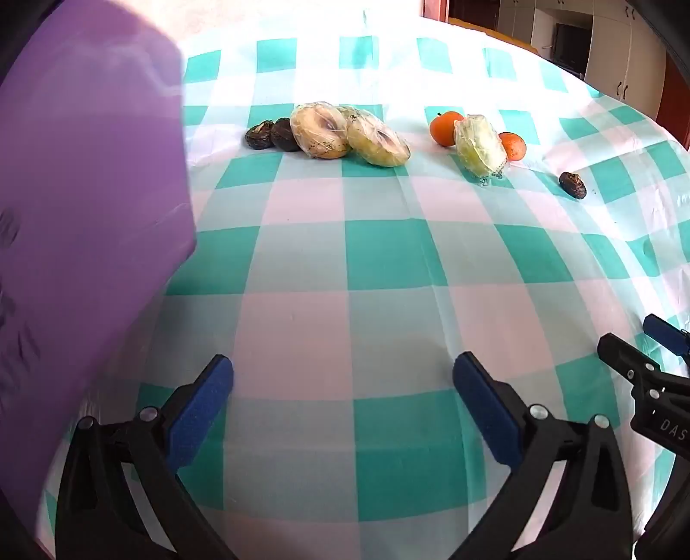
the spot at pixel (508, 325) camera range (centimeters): 12.6
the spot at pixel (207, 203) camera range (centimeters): 19.4
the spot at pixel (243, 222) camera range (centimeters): 17.8
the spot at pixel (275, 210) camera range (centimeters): 18.4
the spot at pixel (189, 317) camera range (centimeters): 13.2
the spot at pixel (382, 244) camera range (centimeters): 16.2
